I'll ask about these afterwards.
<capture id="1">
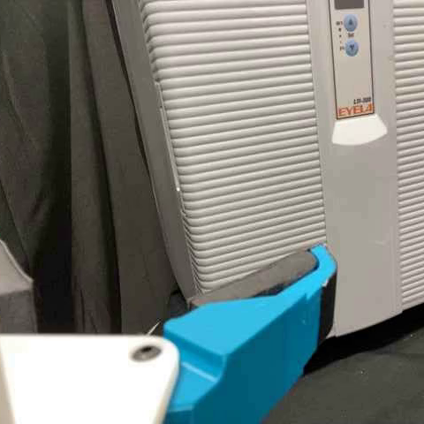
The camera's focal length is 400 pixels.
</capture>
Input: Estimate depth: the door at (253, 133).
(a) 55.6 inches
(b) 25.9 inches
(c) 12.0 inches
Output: c
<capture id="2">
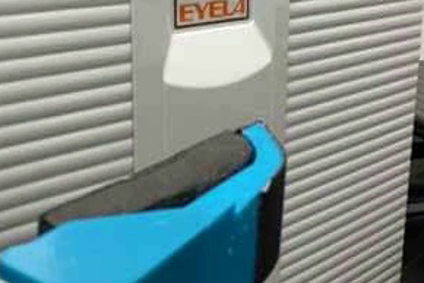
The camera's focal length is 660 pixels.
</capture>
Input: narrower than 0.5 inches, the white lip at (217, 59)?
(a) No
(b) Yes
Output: a
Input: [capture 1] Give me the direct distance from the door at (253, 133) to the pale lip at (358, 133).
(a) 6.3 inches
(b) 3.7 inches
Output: b
